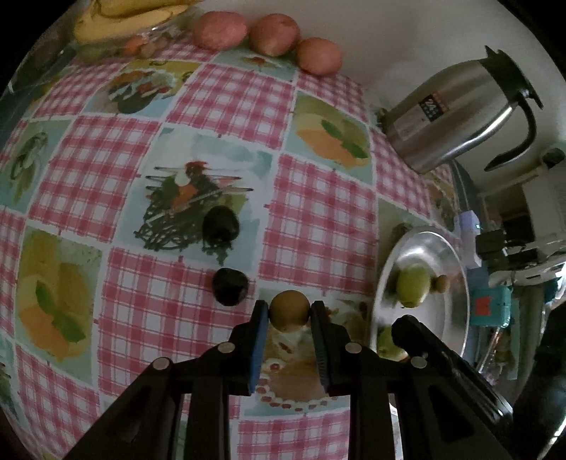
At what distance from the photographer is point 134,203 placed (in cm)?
14.1

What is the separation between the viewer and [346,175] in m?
0.225

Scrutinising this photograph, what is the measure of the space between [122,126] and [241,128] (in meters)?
0.125

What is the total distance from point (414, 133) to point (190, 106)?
0.295 m

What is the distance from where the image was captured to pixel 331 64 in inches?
9.00

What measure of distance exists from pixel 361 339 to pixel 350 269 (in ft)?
0.236

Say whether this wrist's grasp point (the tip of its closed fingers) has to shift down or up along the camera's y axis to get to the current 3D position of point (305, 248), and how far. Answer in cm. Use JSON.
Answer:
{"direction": "up", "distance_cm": 3.5}

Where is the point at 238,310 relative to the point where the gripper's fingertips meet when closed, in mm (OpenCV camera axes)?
(-36, 12, 28)

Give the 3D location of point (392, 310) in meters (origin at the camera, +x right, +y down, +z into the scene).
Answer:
(0.119, 0.069, 0.217)

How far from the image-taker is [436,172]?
0.332 metres

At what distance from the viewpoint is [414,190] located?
0.907 ft

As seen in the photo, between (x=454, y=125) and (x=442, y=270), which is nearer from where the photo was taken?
(x=454, y=125)

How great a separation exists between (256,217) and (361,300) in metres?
0.128

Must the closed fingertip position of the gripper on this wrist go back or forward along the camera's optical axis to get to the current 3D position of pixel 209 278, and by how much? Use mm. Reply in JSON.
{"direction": "forward", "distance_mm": 25}

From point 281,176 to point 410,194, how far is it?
7.80 inches

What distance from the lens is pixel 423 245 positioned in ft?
0.777

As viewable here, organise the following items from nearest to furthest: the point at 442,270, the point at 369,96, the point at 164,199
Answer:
the point at 164,199
the point at 442,270
the point at 369,96

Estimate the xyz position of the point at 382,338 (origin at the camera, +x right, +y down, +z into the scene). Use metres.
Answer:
(0.092, 0.086, 0.182)

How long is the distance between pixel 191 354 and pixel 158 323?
3.4 cm

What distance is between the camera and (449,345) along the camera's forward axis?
0.238m

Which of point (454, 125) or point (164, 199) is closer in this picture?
point (164, 199)

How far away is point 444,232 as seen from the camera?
292 mm

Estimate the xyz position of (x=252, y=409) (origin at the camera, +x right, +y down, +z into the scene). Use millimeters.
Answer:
(-29, 134, 143)

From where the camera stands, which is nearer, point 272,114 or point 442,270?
point 272,114

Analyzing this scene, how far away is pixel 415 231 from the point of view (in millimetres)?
208

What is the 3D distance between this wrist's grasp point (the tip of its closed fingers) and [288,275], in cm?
5.0

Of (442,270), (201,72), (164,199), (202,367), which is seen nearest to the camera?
(202,367)
